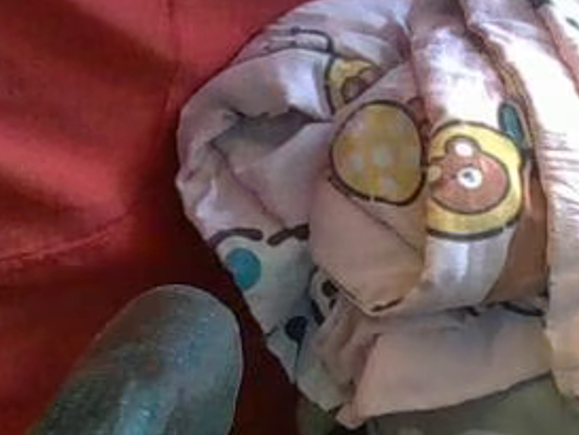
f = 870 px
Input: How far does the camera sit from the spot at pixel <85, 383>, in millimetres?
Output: The z-distance from the camera to the spot at pixel <85, 383> is 78 millimetres.
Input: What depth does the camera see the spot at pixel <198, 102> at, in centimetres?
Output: The spot at pixel <198, 102> appears at a camera distance of 59.3 centimetres.
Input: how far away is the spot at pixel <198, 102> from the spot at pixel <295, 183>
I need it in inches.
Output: In the real scene, the spot at pixel <295, 183> and the spot at pixel <198, 102> are separated by 3.7 inches, point to point.
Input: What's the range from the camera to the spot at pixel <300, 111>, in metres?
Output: From the viewpoint of this photo, the spot at pixel <300, 111> is 0.578 metres away.
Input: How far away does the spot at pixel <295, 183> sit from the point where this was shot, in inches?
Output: In this image, the depth of the spot at pixel <295, 183> is roughly 21.7 inches.
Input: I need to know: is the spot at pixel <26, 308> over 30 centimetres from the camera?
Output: Yes
